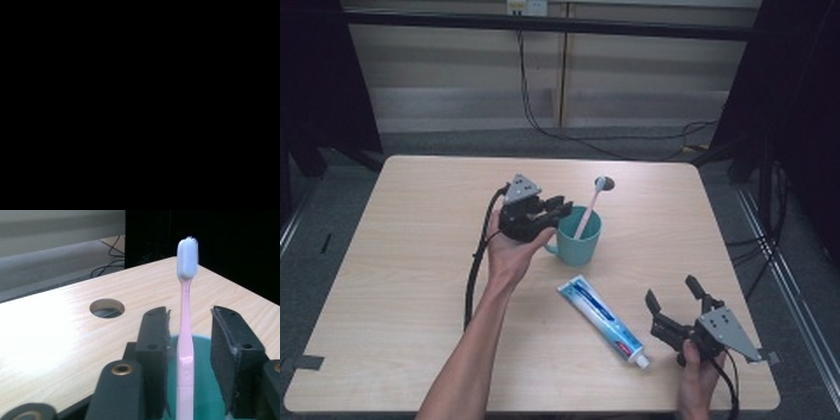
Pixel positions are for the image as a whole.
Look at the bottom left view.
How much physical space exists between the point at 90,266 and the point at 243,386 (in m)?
1.920

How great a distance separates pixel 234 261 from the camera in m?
0.934

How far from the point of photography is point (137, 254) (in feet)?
4.266

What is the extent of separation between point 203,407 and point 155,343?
145mm

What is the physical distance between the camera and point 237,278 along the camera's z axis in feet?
3.102

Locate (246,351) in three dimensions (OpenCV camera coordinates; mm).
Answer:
(30, 10, 69)

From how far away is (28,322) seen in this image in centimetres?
33.0

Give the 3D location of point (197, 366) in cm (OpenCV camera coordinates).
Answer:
(4.3, 3.8, 18.8)

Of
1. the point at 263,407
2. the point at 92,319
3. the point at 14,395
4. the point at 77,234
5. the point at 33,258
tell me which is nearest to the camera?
the point at 263,407

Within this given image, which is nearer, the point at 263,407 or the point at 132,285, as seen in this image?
the point at 263,407

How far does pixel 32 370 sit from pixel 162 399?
9.01 inches

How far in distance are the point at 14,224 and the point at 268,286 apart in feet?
3.841

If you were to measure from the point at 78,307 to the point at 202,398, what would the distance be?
8.94 inches

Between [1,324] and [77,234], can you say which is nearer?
[1,324]

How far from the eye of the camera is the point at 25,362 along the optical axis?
27.9 centimetres

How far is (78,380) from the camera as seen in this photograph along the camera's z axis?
0.875ft

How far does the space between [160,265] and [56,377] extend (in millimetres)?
316

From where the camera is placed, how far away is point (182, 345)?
0.526 feet

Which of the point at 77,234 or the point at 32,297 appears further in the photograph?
the point at 77,234

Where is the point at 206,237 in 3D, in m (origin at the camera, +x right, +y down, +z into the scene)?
(0.264, -0.309, 1.004)

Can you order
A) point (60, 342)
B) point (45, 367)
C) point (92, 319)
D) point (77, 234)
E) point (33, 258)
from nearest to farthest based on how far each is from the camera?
1. point (45, 367)
2. point (60, 342)
3. point (92, 319)
4. point (77, 234)
5. point (33, 258)

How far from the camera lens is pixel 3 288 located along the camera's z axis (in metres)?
1.553

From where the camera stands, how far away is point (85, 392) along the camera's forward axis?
25.5cm
